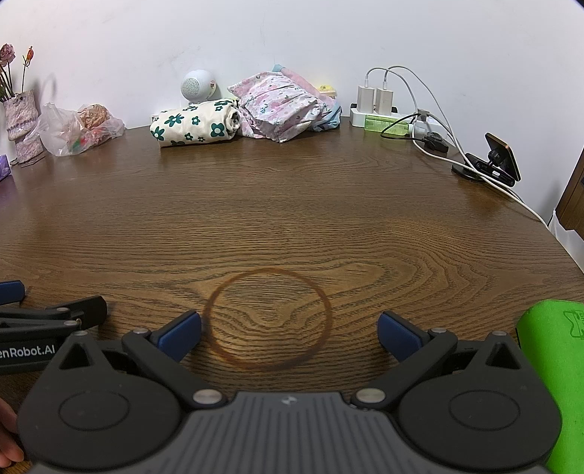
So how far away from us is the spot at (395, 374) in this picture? ~0.064 m
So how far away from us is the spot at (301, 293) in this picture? ~0.180 m
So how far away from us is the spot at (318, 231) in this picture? ~0.238 m
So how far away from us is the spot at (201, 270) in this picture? ~0.197 m
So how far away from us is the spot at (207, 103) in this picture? ~0.436 m
